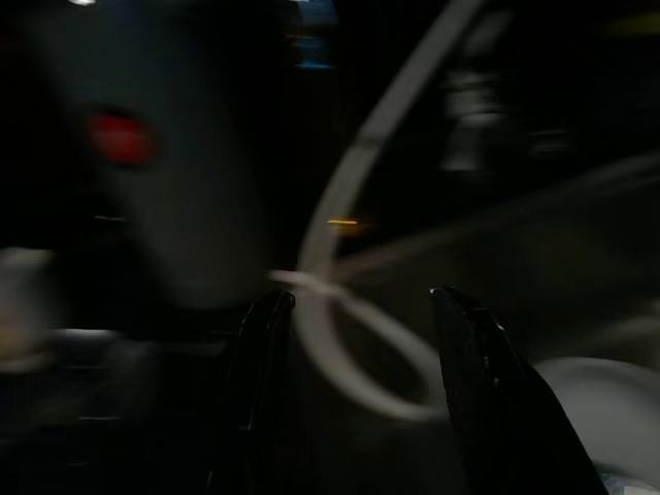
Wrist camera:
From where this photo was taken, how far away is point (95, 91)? 281 mm
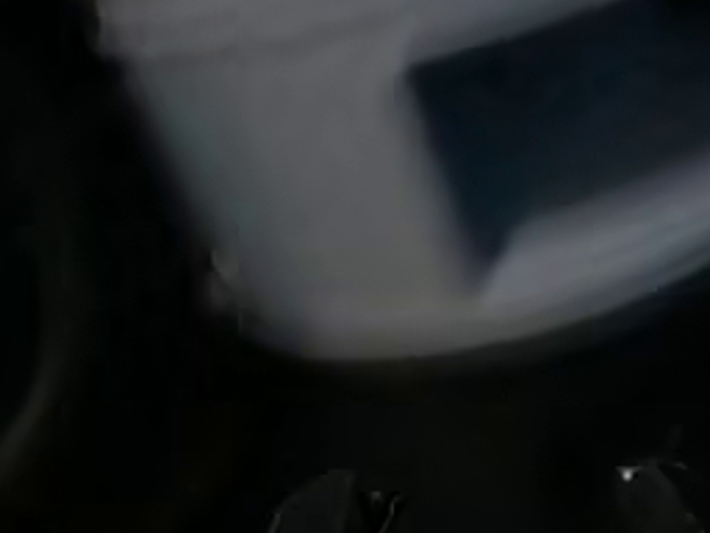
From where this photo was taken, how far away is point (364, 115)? 297 mm
